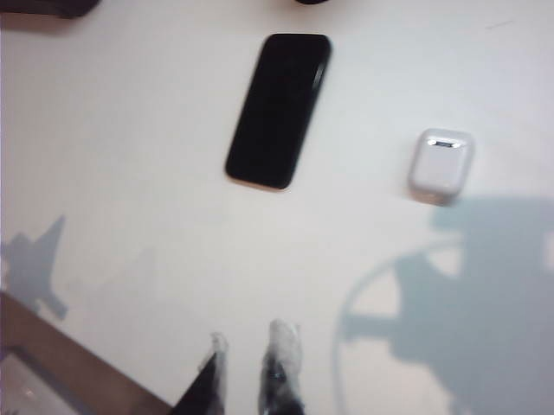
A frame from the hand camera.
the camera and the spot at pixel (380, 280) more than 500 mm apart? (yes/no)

No

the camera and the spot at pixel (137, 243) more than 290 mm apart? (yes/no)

Yes

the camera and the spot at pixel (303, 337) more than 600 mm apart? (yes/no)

No

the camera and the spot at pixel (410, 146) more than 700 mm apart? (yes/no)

No

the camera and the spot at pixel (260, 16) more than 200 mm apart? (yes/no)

Yes

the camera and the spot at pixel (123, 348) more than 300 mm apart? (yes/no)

Yes

